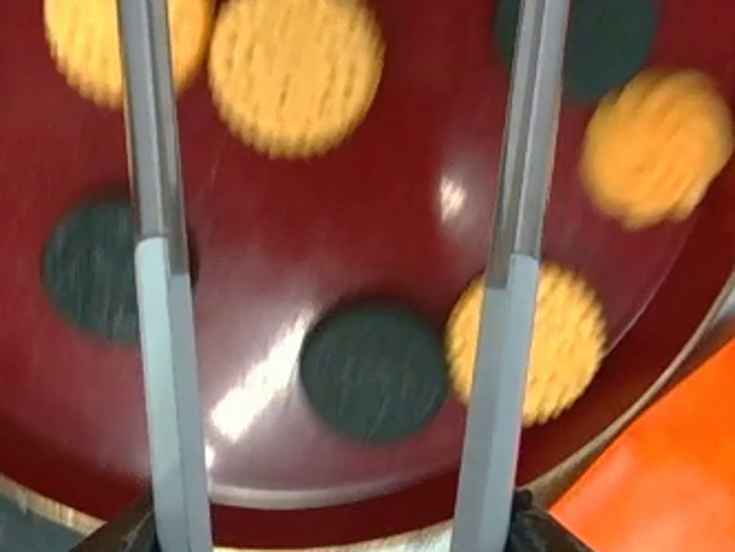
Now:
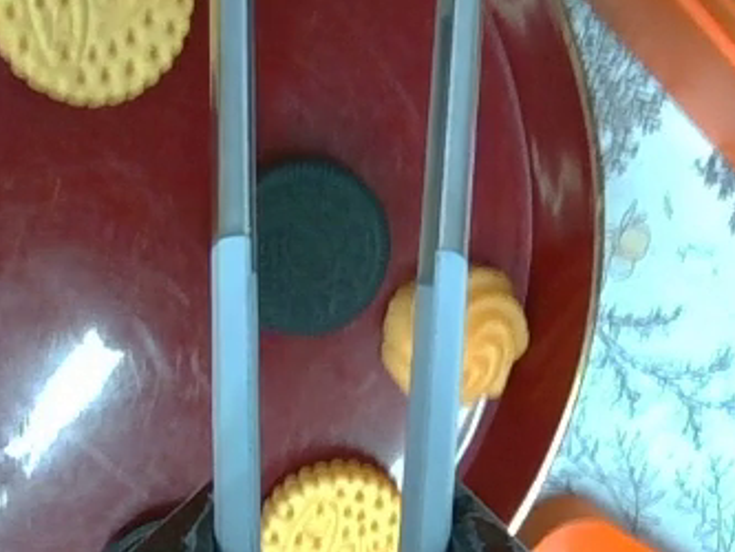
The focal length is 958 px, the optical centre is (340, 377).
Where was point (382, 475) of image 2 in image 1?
[572, 276]
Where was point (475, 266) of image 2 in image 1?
[679, 70]
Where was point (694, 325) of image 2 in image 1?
out of view
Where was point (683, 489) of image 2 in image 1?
out of view
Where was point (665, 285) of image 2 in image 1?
out of view
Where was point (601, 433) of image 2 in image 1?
out of view
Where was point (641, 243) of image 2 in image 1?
out of view
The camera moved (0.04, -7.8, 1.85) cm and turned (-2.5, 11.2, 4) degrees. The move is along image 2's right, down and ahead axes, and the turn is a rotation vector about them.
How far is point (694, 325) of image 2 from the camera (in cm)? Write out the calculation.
Same point in image 1: out of view, so can't triangulate
Depth by eye ≈ 29.2 cm
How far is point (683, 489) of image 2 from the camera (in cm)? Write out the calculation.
Same point in image 1: out of view, so can't triangulate
Depth by eye ≈ 31.0 cm
